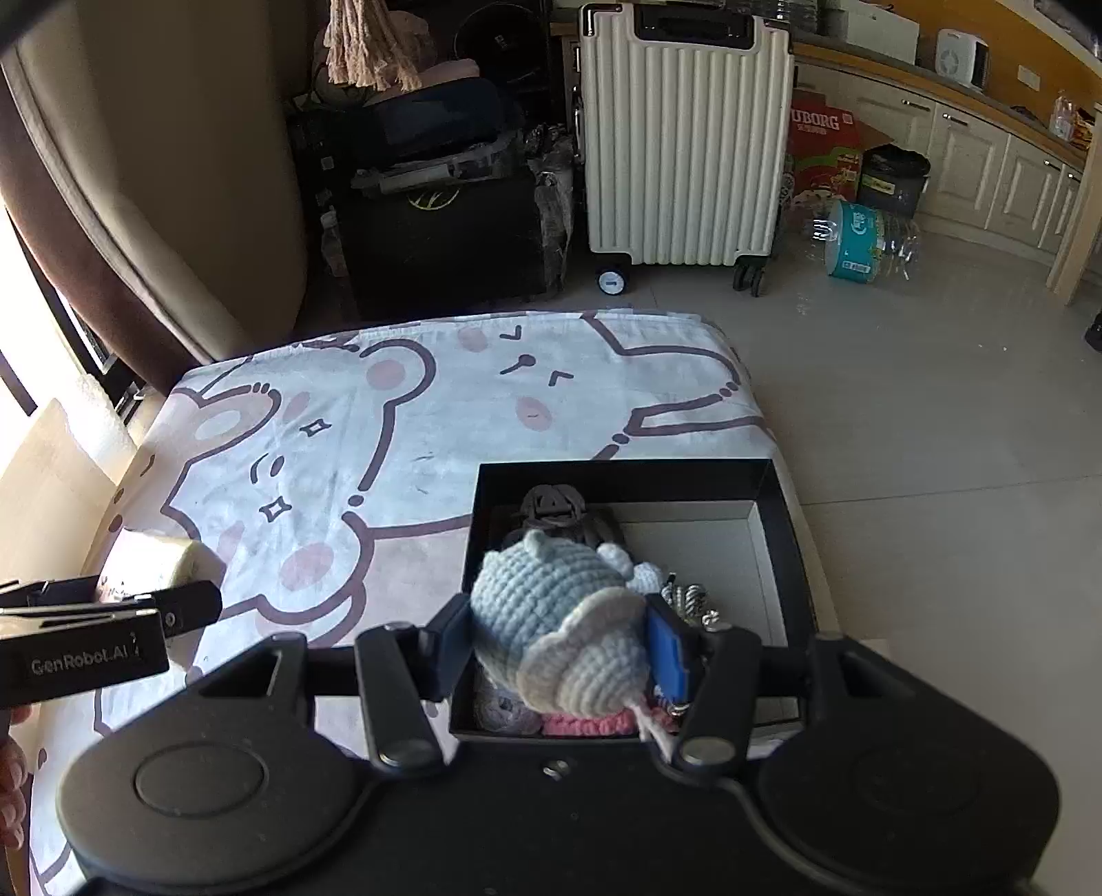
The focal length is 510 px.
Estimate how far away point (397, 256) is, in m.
0.772
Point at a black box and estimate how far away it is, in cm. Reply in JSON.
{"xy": [717, 521], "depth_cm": 37.1}
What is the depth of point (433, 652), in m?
0.096
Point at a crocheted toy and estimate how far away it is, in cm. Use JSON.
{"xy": [556, 614], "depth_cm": 11.8}
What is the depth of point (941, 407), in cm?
68.5
